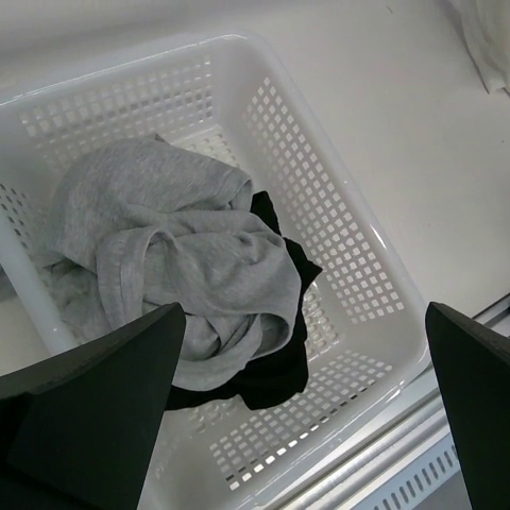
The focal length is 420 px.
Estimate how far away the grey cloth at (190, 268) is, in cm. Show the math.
Physical size ~ 19.4 cm
Opposite edges: (55, 198), (293, 322)
Size in pixels = sqrt((293 - 55)**2 + (322 - 198)**2) = 268 px
Distance from the camera = focal length * physical size / size in pixels = 420 * 19.4 / 268 = 30.4 cm
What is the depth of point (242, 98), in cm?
41.1
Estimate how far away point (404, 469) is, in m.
0.439
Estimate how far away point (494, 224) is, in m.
0.549
